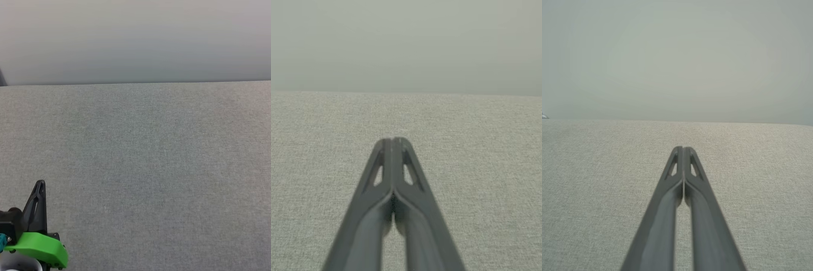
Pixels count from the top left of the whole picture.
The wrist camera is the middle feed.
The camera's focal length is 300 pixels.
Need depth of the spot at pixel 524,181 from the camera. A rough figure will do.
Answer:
roughly 29 cm
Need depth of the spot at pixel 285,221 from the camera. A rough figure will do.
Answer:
roughly 24 cm
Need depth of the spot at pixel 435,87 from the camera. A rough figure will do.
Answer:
roughly 70 cm
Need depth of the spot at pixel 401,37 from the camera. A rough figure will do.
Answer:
roughly 63 cm
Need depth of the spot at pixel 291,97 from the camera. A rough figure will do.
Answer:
roughly 43 cm
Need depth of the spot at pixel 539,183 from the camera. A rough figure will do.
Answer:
roughly 29 cm
